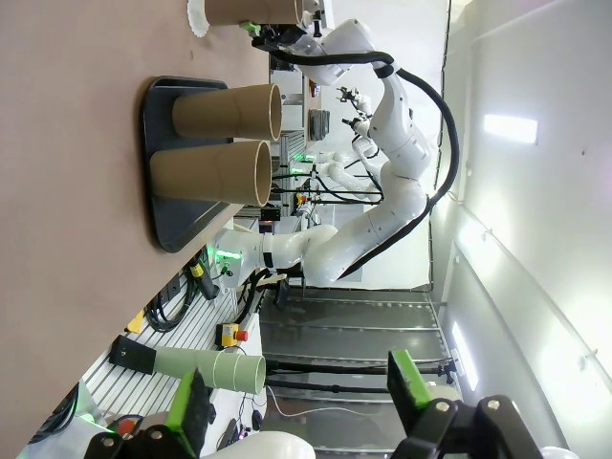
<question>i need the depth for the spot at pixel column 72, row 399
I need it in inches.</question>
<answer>15.6</answer>
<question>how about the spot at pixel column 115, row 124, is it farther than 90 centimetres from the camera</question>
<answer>no</answer>
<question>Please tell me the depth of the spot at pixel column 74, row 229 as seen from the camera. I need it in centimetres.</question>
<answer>30.6</answer>
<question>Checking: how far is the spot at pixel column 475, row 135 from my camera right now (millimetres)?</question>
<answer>3664</answer>
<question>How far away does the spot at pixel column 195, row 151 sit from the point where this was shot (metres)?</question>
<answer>0.417</answer>
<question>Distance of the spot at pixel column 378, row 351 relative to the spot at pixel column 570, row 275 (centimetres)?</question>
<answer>216.0</answer>
